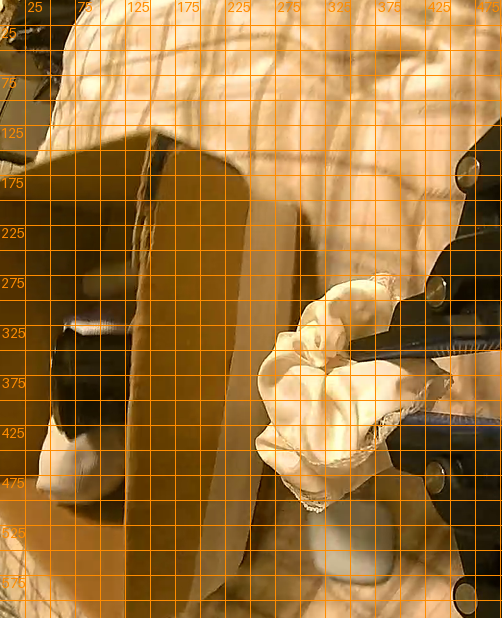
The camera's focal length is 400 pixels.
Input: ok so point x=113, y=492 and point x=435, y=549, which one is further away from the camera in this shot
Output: point x=113, y=492
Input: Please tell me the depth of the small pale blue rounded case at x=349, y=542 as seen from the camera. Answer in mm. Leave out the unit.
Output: 174
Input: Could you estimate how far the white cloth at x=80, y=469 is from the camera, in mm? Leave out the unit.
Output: 206
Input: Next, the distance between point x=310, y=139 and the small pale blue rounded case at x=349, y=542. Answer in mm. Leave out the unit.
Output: 213
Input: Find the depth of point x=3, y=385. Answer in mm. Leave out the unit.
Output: 239
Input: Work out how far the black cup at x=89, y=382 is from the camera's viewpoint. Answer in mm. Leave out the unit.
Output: 183
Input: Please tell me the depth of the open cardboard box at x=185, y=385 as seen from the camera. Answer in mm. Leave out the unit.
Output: 133
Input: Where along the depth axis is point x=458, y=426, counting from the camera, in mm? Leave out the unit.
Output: 68
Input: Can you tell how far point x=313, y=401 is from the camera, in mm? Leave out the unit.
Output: 102
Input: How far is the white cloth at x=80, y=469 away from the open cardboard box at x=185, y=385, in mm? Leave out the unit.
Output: 126
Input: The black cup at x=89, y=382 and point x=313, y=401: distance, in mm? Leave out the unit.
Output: 126
